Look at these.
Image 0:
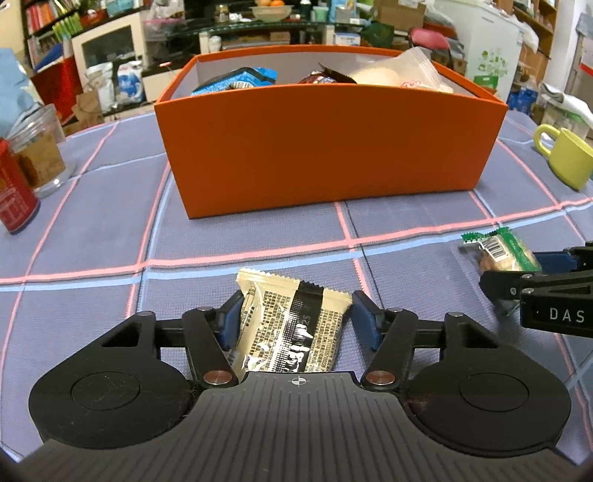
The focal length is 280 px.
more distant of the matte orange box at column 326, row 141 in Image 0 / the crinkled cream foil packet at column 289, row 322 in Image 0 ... matte orange box
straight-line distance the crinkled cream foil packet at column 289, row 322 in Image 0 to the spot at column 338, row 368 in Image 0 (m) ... 0.036
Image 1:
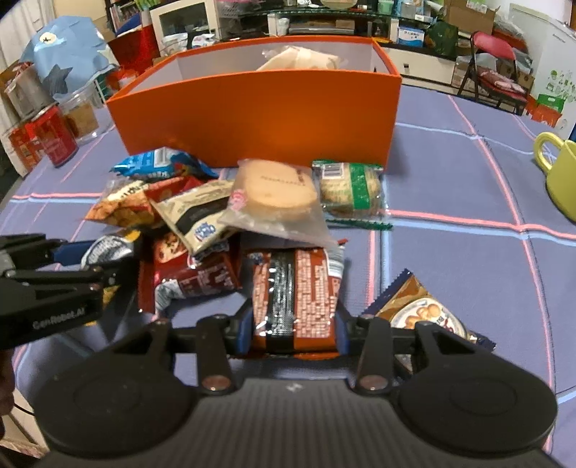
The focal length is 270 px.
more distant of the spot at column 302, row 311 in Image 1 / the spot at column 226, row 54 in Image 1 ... spot at column 226, row 54 in Image 1
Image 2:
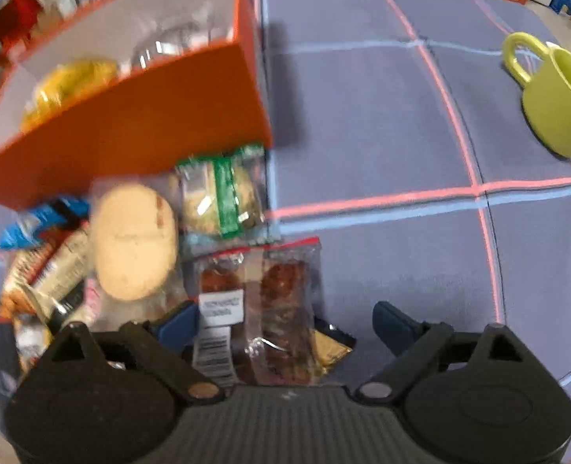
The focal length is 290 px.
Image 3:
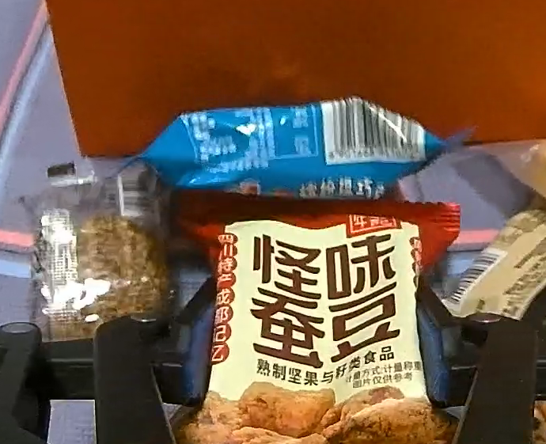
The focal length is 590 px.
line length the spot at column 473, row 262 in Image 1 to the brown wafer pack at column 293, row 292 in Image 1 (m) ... 0.156
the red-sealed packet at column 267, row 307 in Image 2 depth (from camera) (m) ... 0.131
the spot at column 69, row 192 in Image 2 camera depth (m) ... 0.207
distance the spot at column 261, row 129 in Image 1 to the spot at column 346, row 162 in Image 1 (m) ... 0.083
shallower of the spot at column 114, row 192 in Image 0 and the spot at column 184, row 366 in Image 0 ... spot at column 184, row 366 in Image 0
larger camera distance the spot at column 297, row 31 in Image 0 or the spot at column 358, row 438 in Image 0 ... spot at column 297, row 31 in Image 0
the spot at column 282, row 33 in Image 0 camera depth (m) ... 1.206
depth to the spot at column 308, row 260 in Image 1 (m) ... 0.139
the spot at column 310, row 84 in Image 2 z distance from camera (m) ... 0.222
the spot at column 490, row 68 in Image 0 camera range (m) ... 1.335
